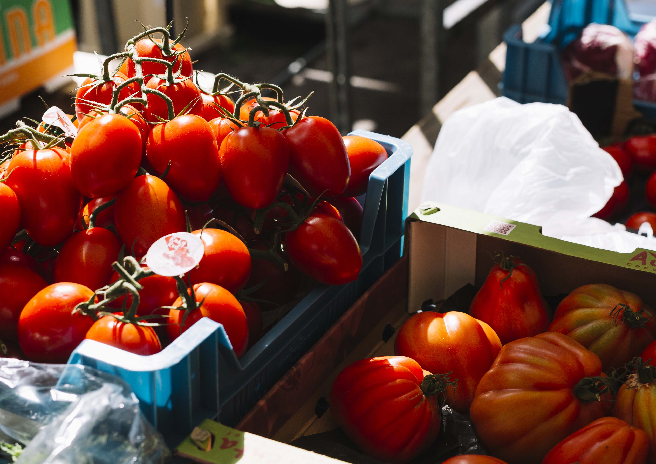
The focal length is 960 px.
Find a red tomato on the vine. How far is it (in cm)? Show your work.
Location: (45, 194)
Opposite edges: (33, 149), (57, 244)
Apparent size = √((57 − 33)² + (244 − 149)²) = 98 px
Actual size ≈ 7.3 cm
Distance from the camera = focal length × actual size ÷ apparent size = 960 × 7.3 ÷ 98 = 71.5 cm
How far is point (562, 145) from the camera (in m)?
1.02
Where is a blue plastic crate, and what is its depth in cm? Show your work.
Location: (249, 377)
Opposite edges: (144, 414), (407, 209)
Apparent size = √((407 − 144)² + (414 − 209)²) = 333 px
Actual size ≈ 24.6 cm
Distance from the camera = focal length × actual size ÷ apparent size = 960 × 24.6 ÷ 333 = 70.9 cm
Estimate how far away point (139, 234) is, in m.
0.70
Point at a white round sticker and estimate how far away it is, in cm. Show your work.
Location: (175, 254)
Opposite edges: (147, 263), (203, 244)
Apparent size = √((203 − 147)² + (263 − 244)²) = 59 px
Actual size ≈ 4.0 cm
Distance from the camera = focal length × actual size ÷ apparent size = 960 × 4.0 ÷ 59 = 65.1 cm
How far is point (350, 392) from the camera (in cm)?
75.4
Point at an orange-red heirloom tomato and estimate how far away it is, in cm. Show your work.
Location: (451, 350)
Opposite edges: (409, 319), (485, 373)
Apparent size = √((485 − 409)² + (373 − 319)²) = 93 px
Actual size ≈ 7.6 cm
Distance from the camera = focal length × actual size ÷ apparent size = 960 × 7.6 ÷ 93 = 78.5 cm
